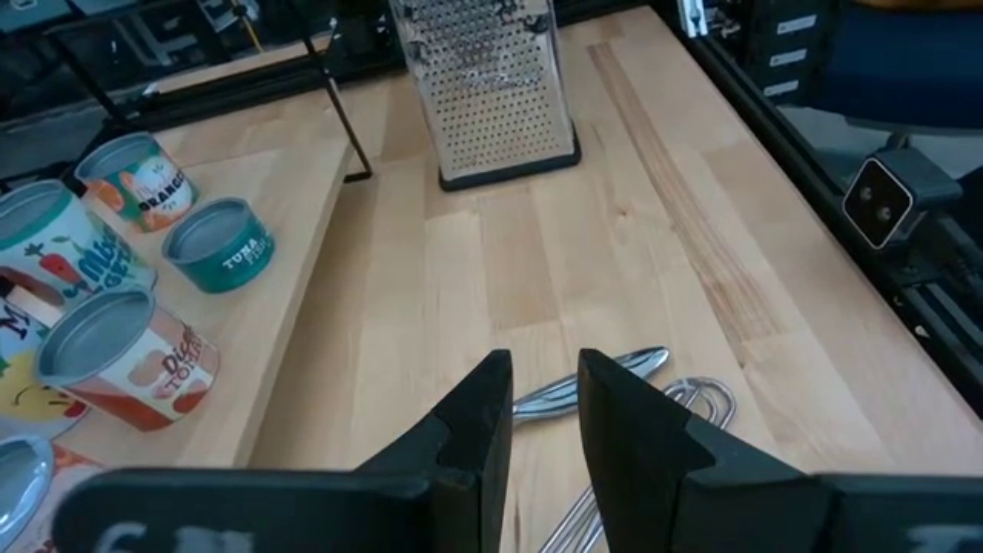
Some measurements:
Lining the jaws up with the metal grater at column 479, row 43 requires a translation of 23 mm left and 95 mm up.
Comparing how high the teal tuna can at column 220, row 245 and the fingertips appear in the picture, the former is higher.
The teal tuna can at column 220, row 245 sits 314 mm from the gripper's fingertips.
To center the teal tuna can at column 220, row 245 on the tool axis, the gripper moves 203 mm left and 38 mm down.
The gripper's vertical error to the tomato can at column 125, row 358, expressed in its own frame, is 67 mm down.
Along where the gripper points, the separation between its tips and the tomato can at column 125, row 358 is 126 mm.
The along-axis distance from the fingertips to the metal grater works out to 300 mm.
